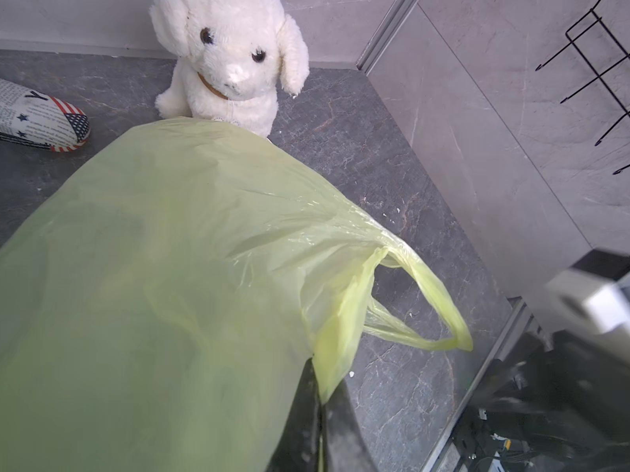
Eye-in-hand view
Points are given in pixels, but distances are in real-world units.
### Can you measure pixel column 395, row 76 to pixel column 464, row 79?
18.8 cm.

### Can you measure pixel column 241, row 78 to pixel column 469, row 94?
57.4 cm.

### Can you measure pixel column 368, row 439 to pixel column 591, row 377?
26.4 cm.

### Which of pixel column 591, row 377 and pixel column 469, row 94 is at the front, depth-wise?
Pixel column 591, row 377.

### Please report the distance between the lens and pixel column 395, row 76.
71.9 cm.

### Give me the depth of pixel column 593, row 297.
15.8 cm.

